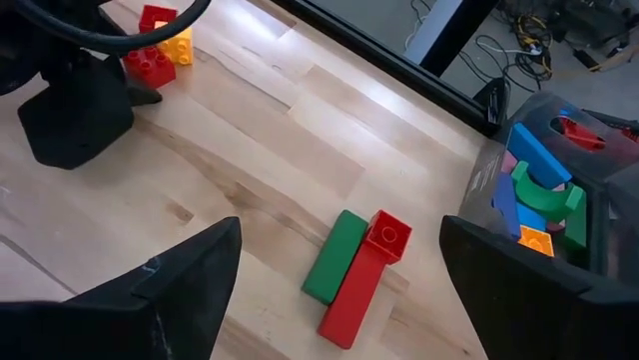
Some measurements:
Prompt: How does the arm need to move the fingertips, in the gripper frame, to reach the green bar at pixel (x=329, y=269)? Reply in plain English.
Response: 0.1 inches to the left, 3.8 inches down and 4.4 inches forward.

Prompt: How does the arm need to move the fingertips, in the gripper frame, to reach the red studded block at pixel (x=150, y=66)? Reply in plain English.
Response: 6.4 inches to the left, 1.8 inches up and 8.3 inches forward.

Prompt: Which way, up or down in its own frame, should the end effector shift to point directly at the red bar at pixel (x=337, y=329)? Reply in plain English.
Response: For pointing at the red bar at pixel (x=337, y=329), the required vertical shift in gripper coordinates is down.

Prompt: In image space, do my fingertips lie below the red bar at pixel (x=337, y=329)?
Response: No.

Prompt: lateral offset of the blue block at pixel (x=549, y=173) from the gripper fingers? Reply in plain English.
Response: 8.8 inches to the right, roughly.

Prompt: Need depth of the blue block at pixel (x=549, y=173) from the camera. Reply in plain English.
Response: Around 12.9 inches.

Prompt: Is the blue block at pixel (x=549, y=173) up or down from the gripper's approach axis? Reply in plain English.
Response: In gripper coordinates, pointing straight at the blue block at pixel (x=549, y=173) requires the gripper to move down.

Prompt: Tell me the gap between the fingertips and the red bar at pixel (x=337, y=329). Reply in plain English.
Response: About 5.9 inches from the red bar at pixel (x=337, y=329).

